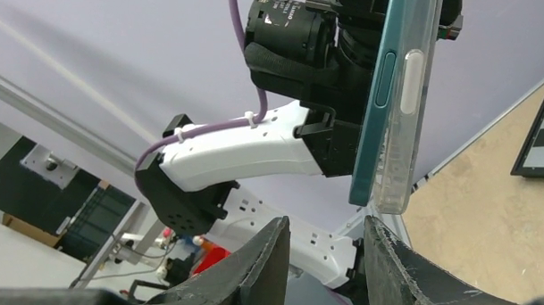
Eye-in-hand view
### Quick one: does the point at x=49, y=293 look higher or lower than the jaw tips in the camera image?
Lower

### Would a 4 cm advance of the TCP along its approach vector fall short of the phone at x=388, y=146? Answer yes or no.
No

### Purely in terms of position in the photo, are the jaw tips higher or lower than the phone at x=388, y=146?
Lower

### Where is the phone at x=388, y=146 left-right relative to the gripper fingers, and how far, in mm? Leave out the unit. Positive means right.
22

